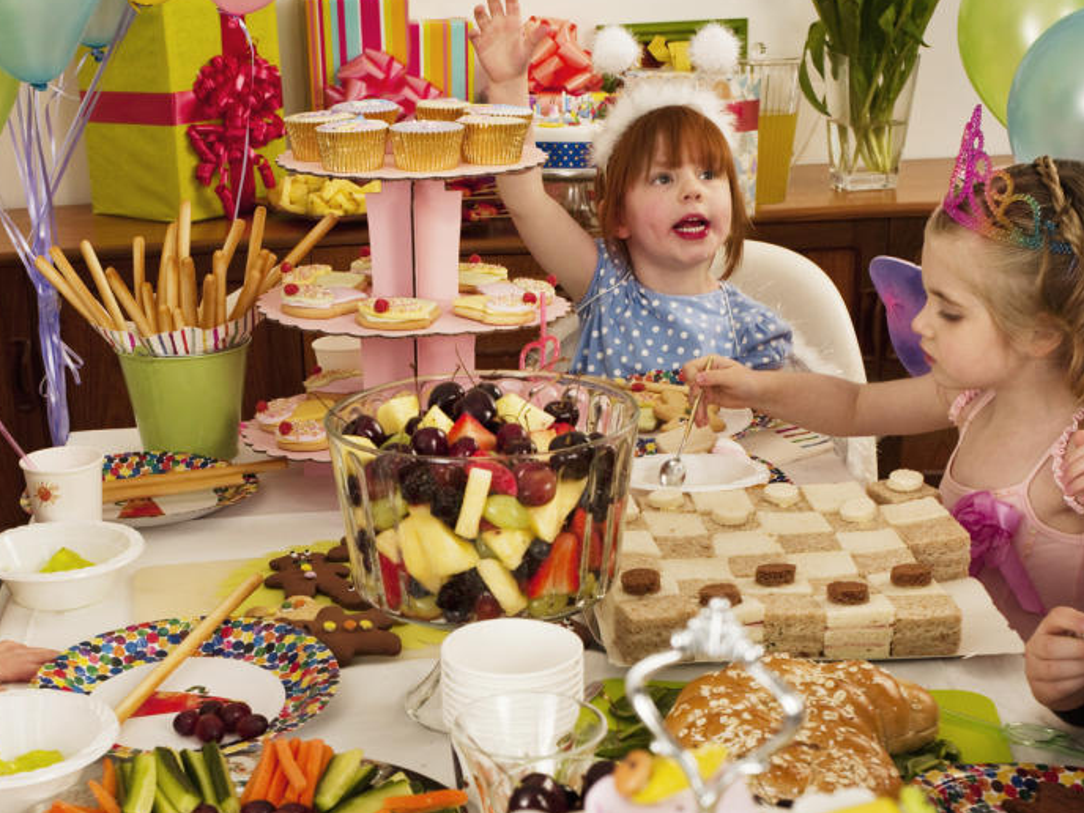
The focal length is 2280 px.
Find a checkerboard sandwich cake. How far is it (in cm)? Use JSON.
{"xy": [790, 569], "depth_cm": 173.2}
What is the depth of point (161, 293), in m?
2.17
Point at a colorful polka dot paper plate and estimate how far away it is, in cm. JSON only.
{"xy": [215, 668], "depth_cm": 171.2}
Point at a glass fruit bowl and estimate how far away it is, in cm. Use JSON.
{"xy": [484, 493], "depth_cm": 150.4}
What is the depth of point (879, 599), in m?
1.70
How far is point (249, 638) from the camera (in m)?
1.75
